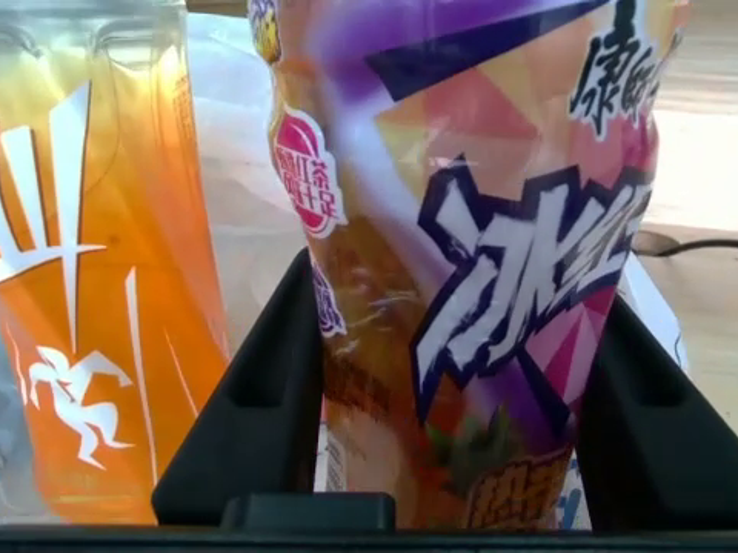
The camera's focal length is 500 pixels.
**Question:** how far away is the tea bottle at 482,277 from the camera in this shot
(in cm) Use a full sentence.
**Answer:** The range from the camera to the tea bottle at 482,277 is 6.7 centimeters.

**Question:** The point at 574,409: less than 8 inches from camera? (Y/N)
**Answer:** Y

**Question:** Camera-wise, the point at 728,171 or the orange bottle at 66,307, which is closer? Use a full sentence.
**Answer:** Of the point at 728,171 and the orange bottle at 66,307, the lower depth value goes to the orange bottle at 66,307.

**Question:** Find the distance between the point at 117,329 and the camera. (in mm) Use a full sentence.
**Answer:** Along the camera's viewing axis, the point at 117,329 is 117 millimeters out.

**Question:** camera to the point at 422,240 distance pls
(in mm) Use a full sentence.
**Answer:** The distance between the lens and the point at 422,240 is 66 millimeters.

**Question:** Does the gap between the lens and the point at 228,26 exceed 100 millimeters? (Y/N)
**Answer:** Y

